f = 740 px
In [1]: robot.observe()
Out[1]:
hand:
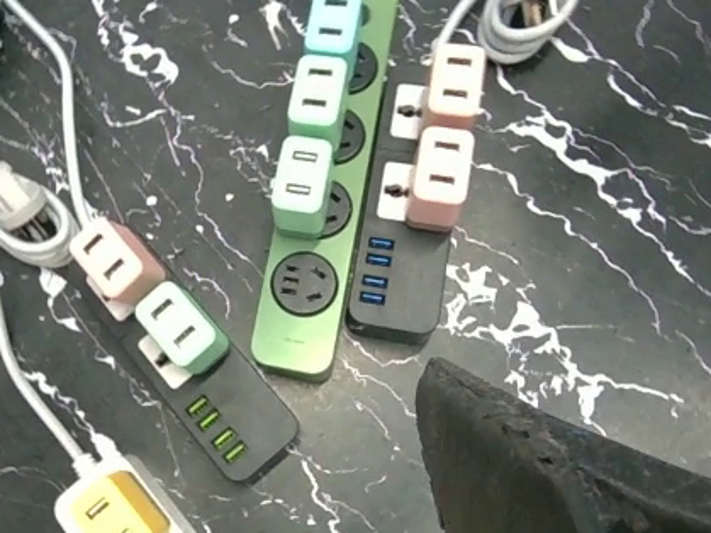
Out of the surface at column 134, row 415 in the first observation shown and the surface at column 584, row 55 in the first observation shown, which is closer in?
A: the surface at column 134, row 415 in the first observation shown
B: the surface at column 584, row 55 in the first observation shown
A
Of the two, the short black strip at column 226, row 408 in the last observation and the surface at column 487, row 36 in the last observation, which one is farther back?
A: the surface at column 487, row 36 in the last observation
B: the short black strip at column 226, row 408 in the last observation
A
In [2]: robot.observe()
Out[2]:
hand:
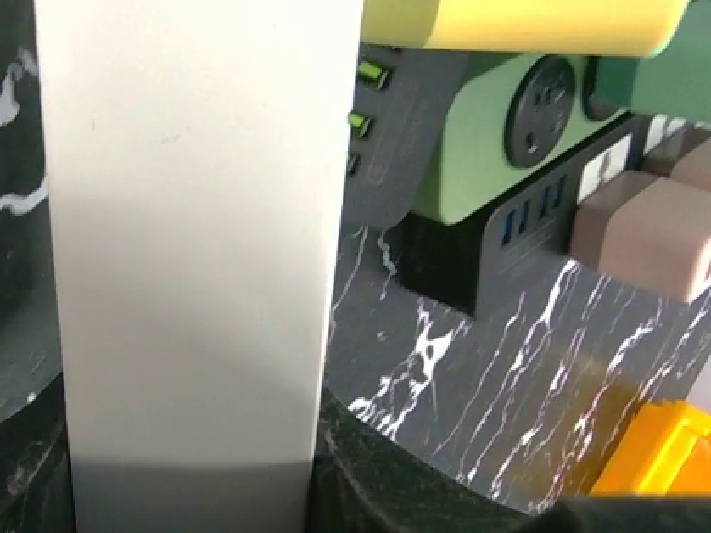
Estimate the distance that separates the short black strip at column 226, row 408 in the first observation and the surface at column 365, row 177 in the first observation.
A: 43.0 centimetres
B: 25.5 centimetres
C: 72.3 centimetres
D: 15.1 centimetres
D
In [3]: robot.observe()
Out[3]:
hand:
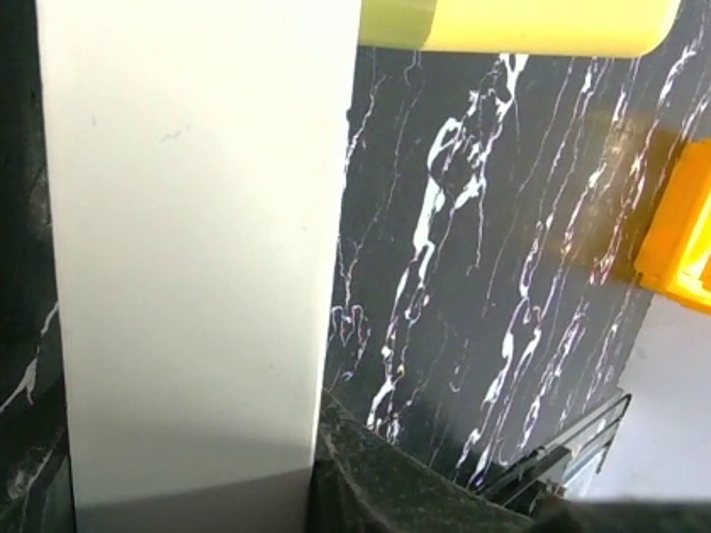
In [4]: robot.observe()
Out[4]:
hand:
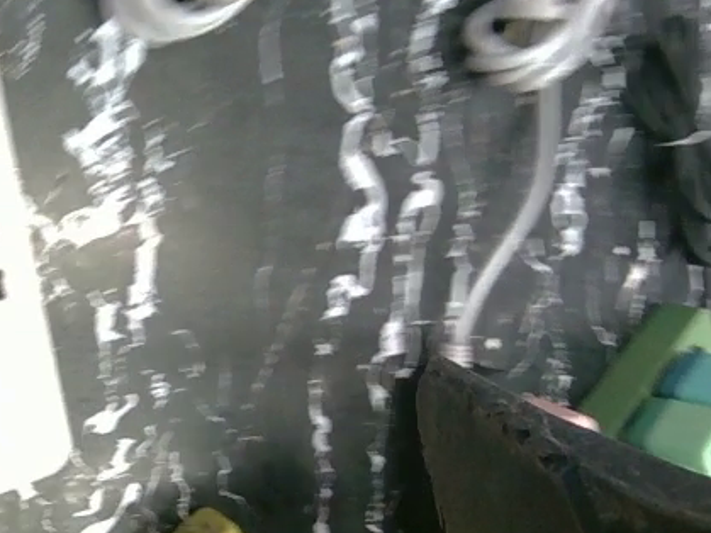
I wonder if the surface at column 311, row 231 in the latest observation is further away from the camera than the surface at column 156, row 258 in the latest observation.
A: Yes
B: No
A
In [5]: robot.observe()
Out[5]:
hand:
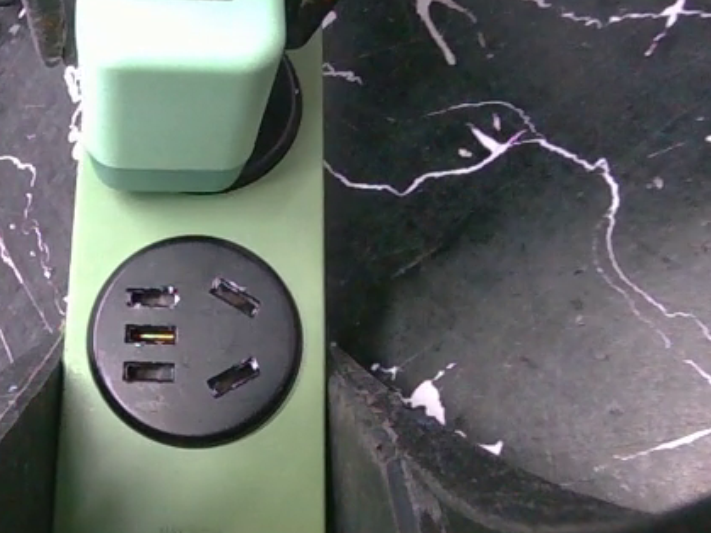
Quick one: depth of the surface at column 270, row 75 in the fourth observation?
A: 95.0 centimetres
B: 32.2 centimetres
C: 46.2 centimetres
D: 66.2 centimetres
B
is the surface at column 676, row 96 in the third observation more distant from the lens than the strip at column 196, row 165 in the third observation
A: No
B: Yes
B
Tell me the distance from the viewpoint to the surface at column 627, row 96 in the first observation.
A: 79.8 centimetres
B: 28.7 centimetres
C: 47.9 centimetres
C
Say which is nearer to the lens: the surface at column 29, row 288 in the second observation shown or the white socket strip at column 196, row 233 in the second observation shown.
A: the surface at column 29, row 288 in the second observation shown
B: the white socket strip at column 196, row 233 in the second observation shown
B
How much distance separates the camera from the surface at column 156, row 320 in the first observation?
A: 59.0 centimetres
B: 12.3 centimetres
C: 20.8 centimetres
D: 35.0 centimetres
D
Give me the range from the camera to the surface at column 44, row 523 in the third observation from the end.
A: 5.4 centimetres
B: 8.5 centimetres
B
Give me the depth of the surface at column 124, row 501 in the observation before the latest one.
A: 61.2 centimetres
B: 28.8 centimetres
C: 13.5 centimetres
B
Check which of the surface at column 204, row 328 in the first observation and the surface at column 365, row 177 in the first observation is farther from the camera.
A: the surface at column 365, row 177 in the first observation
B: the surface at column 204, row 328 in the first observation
A
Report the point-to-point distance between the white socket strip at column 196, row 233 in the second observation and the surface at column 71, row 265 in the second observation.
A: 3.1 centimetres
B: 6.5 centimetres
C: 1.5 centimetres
C
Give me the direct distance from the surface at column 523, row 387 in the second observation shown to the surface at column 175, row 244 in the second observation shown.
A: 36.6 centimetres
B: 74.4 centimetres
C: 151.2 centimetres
A
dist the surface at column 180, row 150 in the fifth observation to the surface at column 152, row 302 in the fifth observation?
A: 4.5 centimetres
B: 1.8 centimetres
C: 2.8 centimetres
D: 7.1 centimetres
C
